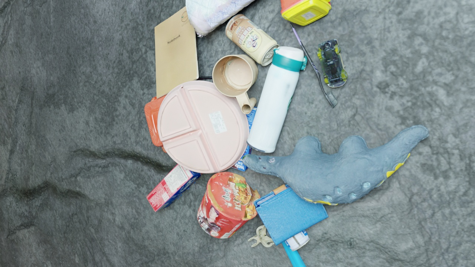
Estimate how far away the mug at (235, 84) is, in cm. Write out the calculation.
Edges: (244, 54), (244, 113)
True size across the line of sight: about 12.8 cm
Apparent size = 113 - 54 = 59 px
Focal length: about 340 px
Depth = focal length * true size / apparent size = 340 * 12.8 / 59 = 73.8 cm
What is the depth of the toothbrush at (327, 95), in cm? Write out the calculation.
Edges: (289, 23), (336, 104)
True size across the line of sight: about 18.6 cm
Apparent size = sqrt((336 - 289)^2 + (104 - 23)^2) = 94 px
Depth = focal length * true size / apparent size = 340 * 18.6 / 94 = 67.3 cm
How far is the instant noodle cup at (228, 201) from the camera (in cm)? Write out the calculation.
Edges: (226, 171), (226, 238)
True size across the line of sight: about 16.0 cm
Apparent size = 238 - 171 = 67 px
Depth = focal length * true size / apparent size = 340 * 16.0 / 67 = 81.2 cm
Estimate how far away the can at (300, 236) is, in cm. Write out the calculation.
Edges: (273, 190), (300, 247)
True size across the line of sight: about 14.5 cm
Apparent size = sqrt((300 - 273)^2 + (247 - 190)^2) = 63 px
Depth = focal length * true size / apparent size = 340 * 14.5 / 63 = 78.3 cm
